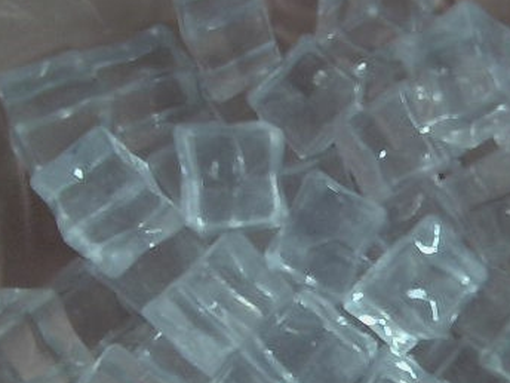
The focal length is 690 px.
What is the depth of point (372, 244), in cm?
15.5
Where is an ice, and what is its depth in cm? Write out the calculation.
Position in the image: (409, 297)
Opposite edges: (377, 333), (462, 244)
Apparent span = √((462 - 377)² + (333 - 244)²) = 123 px
True span ≈ 2.8 cm
Depth = focal length × true span / apparent span = 690 × 2.8 / 123 = 15.7 cm
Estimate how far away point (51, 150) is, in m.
0.15
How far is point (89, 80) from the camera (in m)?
0.15
